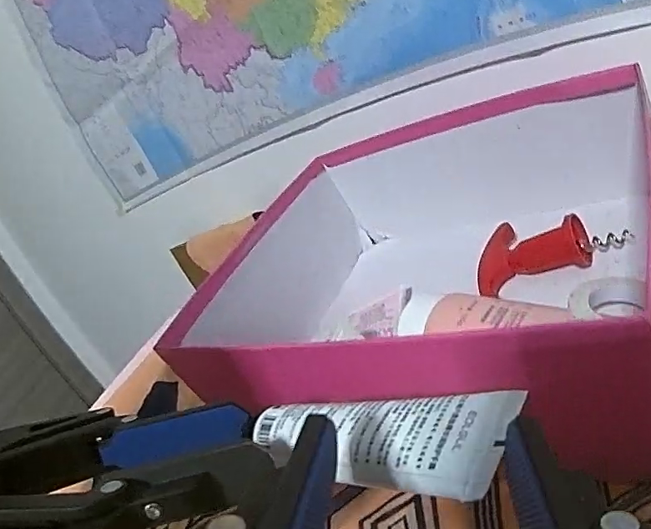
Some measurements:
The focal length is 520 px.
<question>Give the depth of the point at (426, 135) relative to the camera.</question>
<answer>39.5 centimeters.</answer>
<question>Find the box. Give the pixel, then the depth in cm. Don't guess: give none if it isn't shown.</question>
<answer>(438, 378), 19.1 centimeters</answer>
